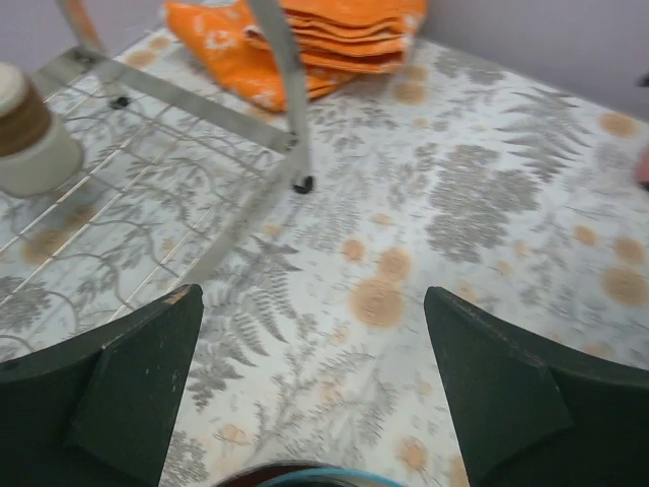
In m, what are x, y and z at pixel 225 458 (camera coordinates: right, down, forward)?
(-0.065, 0.150, 0.280)

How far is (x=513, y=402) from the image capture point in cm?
8.4

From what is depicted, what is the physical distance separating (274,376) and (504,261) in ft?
0.748

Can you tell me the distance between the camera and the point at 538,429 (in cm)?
7.4

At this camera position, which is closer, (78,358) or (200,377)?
(78,358)

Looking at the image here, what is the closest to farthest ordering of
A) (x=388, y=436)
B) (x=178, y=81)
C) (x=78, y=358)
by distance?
(x=78, y=358) → (x=388, y=436) → (x=178, y=81)

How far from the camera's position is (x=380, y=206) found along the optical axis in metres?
0.394

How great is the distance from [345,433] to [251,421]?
0.227ft

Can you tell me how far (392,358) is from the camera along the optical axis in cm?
31.6

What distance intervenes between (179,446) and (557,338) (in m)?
0.306

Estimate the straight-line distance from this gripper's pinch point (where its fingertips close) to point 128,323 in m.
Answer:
0.066

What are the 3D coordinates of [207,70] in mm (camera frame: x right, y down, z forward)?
(-141, -228, 510)

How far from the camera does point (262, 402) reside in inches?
11.79

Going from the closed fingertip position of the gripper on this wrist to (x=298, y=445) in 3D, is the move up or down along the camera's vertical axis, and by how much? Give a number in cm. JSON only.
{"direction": "down", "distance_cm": 12.4}

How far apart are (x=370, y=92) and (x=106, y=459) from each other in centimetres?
47.5

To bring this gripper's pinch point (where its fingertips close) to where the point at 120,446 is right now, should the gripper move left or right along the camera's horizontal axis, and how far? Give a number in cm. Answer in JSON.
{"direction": "left", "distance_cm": 4.3}

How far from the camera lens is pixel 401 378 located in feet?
1.009

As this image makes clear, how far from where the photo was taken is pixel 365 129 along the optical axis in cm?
45.1

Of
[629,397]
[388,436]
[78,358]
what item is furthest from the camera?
[388,436]

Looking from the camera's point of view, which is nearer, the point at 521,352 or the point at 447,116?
the point at 521,352

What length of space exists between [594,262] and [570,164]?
0.394 ft

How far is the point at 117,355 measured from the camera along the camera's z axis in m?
0.088

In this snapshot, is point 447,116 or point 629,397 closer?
point 629,397

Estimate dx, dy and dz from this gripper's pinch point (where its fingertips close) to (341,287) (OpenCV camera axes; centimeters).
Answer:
(2.3, 1.7, 19.9)

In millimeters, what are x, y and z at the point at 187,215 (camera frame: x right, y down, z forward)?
(-127, -31, 391)

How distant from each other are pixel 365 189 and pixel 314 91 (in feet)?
0.479

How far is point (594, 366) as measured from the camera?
0.076 meters
